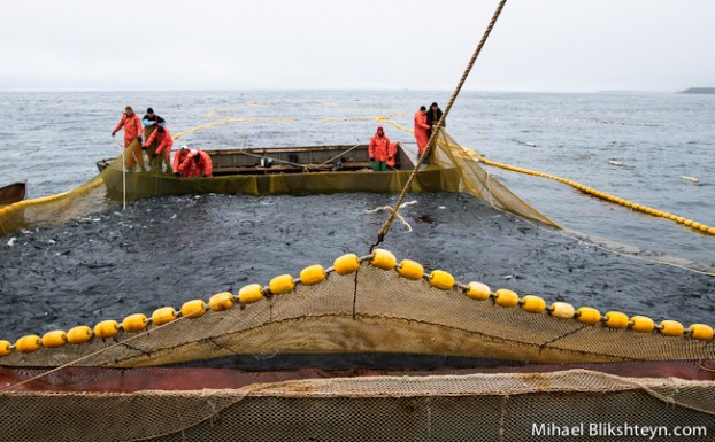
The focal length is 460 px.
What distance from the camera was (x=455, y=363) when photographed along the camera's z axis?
5379 mm

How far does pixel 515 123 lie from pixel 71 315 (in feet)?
168

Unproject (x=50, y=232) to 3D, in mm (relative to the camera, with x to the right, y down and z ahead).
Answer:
(-7298, 273, 10984)

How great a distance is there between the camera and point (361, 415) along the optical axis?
3645mm

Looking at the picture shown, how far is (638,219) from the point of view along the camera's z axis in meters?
13.5

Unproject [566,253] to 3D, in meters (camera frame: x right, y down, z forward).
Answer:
(4.74, 0.73, 10.52)

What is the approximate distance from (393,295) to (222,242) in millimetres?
7116

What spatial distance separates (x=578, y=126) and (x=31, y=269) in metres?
48.8

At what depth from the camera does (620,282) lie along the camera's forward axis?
9.10 m

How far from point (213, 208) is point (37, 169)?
570 inches

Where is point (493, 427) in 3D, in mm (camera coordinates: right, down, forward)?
(1094, 1662, 3717)

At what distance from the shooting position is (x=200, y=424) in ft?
11.9

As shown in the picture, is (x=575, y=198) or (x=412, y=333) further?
(x=575, y=198)

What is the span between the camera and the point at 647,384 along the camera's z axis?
376cm

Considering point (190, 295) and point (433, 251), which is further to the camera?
point (433, 251)

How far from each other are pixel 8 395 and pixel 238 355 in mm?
2084

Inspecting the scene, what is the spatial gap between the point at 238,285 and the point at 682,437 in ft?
23.1

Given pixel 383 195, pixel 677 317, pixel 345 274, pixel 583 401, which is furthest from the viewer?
pixel 383 195

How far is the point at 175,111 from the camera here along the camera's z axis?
61.8 metres

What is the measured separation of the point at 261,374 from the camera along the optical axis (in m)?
4.89

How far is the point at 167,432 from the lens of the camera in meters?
3.69

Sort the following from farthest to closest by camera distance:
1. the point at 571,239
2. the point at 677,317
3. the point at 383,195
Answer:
the point at 383,195 → the point at 571,239 → the point at 677,317

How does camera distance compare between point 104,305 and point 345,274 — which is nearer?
point 345,274
